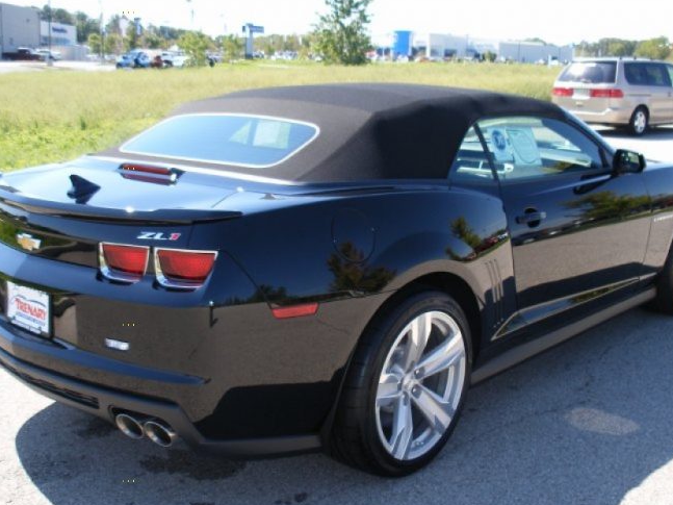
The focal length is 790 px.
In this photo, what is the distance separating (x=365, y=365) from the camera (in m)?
2.91

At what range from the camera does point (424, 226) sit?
3.16m

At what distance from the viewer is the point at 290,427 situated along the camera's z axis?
2.79 metres

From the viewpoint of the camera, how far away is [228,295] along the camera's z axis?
8.36 feet

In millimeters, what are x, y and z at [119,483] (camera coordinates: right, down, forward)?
(-860, 914, 3094)

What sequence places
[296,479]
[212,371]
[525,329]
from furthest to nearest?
1. [525,329]
2. [296,479]
3. [212,371]

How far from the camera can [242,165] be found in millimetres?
3339

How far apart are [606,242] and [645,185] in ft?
2.03

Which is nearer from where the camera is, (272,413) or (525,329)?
(272,413)

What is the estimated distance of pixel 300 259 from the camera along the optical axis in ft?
8.92

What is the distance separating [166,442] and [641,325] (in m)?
3.60

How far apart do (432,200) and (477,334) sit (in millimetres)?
682

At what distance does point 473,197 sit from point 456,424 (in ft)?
3.26

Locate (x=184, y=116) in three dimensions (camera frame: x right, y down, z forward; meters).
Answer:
(-0.78, -0.70, 4.08)

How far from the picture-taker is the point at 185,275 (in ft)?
8.42

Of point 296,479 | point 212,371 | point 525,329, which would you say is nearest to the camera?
point 212,371

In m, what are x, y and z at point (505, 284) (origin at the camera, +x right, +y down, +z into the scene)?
(0.77, 0.15, 3.61)

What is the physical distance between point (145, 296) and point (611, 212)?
283 centimetres

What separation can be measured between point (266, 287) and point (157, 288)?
0.36 metres

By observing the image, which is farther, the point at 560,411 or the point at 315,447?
the point at 560,411

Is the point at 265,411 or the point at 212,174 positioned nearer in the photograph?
the point at 265,411

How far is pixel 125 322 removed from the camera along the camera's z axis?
2619 mm

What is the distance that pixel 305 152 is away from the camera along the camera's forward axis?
10.8ft
